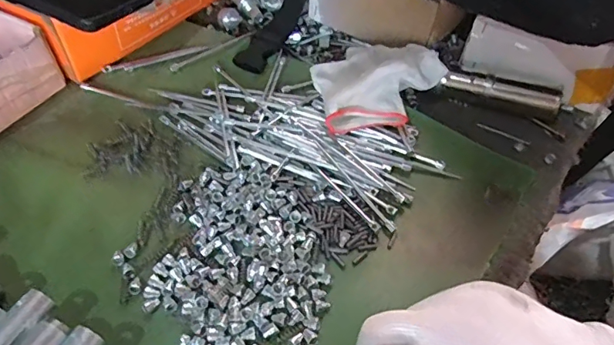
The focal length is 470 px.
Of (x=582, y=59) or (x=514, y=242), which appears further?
(x=582, y=59)

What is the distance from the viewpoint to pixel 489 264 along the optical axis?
31.0 cm

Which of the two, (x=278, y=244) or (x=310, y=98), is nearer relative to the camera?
(x=278, y=244)

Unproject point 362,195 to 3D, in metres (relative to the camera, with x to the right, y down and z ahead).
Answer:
(0.039, 0.016, 0.333)

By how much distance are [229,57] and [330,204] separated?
18.1 centimetres

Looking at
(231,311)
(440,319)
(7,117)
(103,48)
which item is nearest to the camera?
(440,319)

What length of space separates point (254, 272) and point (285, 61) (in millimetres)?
207

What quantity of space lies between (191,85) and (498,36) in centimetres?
26.1

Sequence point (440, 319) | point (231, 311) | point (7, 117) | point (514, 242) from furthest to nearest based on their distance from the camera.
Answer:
point (7, 117) > point (514, 242) > point (231, 311) > point (440, 319)

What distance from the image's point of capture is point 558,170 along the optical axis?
0.367m

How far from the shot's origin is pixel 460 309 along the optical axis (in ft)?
0.685

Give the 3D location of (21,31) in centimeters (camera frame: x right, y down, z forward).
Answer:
(-22.4, -11.1, 37.1)

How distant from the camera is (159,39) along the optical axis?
44.7 cm

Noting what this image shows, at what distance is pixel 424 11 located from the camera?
0.397 m

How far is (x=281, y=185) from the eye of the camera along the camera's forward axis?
338mm

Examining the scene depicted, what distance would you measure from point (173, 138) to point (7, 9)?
16.9 cm

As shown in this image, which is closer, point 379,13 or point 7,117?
point 7,117

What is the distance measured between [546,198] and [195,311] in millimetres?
261

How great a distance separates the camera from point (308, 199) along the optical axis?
1.089 feet

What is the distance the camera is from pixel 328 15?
0.447m

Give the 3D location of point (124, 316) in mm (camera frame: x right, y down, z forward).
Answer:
(-108, 86, 281)

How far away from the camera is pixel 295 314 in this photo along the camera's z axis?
280 millimetres

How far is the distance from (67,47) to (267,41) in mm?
167
